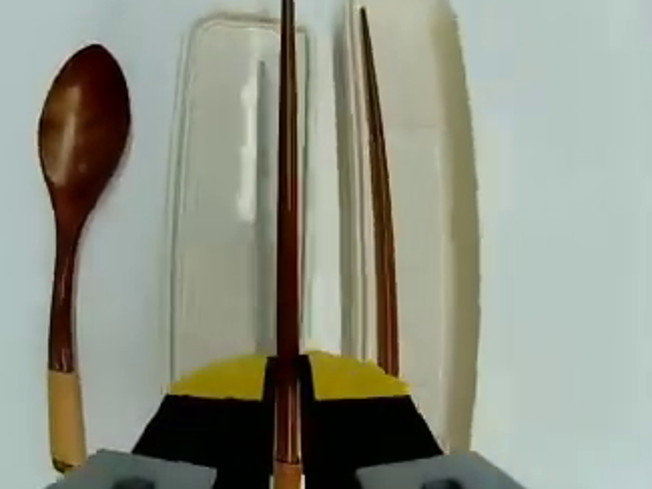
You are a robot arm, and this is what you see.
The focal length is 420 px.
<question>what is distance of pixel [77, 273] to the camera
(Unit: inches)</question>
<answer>6.0 in</answer>
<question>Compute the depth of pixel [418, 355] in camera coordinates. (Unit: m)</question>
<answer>0.173 m</answer>
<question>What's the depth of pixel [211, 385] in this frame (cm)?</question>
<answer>9.4 cm</answer>
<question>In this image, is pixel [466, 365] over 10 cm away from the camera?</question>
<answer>Yes</answer>
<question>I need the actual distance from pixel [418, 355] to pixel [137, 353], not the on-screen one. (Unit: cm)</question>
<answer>11.5 cm</answer>
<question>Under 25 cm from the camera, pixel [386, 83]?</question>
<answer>Yes</answer>
